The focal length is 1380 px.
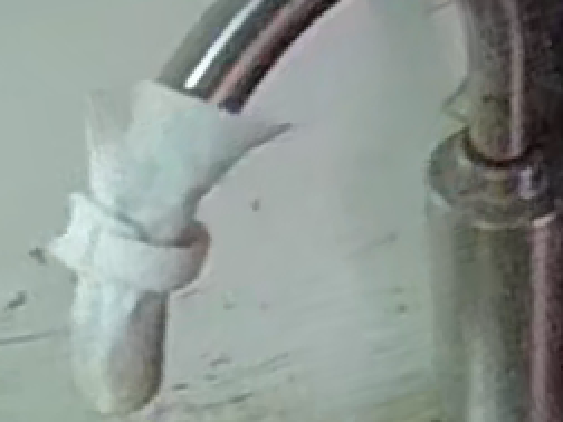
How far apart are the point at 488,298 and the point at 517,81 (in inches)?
4.08

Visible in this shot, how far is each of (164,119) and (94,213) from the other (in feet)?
0.09

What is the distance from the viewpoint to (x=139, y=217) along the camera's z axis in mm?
333

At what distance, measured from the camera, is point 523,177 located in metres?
0.48

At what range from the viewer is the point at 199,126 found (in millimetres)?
330

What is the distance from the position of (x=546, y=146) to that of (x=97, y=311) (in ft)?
0.69

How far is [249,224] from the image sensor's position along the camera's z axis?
0.56 meters

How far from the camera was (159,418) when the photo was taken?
1.982ft

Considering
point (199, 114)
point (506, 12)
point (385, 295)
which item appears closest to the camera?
point (199, 114)

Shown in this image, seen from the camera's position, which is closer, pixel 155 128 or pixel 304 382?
pixel 155 128

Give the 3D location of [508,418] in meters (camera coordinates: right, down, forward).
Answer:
(0.093, 0.085, 0.564)

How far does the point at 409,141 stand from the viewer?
1.751 feet

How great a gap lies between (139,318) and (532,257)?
0.20 metres

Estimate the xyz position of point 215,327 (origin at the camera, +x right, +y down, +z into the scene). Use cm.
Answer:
(-2.8, 4.9, 58.1)

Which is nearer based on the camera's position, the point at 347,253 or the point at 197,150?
the point at 197,150

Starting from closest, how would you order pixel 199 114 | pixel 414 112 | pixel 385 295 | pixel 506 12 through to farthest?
pixel 199 114, pixel 506 12, pixel 414 112, pixel 385 295

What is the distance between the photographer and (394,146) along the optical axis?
1.759 ft

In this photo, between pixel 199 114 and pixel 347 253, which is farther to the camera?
pixel 347 253

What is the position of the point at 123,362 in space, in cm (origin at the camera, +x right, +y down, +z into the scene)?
(-4.0, 3.8, 34.9)

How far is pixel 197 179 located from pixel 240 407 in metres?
0.29

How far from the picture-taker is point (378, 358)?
0.60 m

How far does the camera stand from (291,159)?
1.779 ft

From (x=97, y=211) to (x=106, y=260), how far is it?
0.01 m
